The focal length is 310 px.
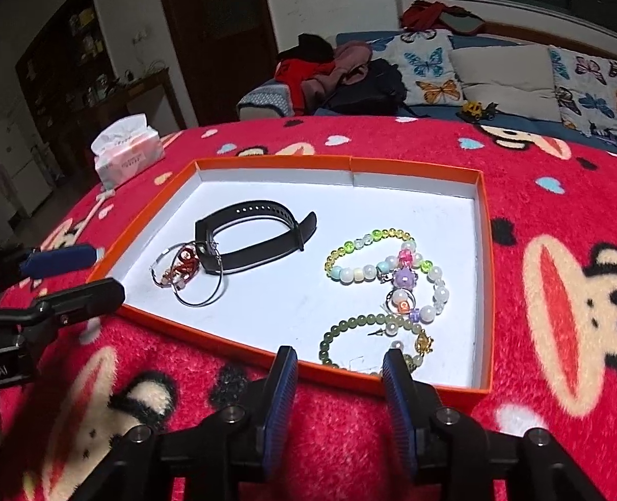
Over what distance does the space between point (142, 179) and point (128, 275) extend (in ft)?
0.81

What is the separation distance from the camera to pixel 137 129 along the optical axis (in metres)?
0.47

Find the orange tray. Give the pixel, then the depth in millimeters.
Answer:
[485,277], 169 millimeters

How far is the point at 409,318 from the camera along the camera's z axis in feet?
0.59

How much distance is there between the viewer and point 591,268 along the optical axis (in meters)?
0.17

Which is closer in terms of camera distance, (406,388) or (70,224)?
(406,388)

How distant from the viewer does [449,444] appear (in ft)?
0.21

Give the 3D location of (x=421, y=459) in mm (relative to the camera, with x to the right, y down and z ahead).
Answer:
(27, 52, 62)

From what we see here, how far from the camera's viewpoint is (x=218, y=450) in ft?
0.21

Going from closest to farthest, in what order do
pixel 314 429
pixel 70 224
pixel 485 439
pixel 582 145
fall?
pixel 485 439
pixel 314 429
pixel 582 145
pixel 70 224

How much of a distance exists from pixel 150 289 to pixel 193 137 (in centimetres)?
38.0

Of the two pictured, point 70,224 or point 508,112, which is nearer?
point 70,224

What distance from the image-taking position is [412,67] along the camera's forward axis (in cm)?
137.0

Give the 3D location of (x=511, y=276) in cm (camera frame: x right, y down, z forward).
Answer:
(14.4, 1.6, 18.8)

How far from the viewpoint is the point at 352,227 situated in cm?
24.8

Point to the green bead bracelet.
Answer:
(369,336)

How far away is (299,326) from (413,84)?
1549 millimetres

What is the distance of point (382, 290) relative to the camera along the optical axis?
0.658 ft

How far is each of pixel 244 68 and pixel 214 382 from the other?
2.49 m
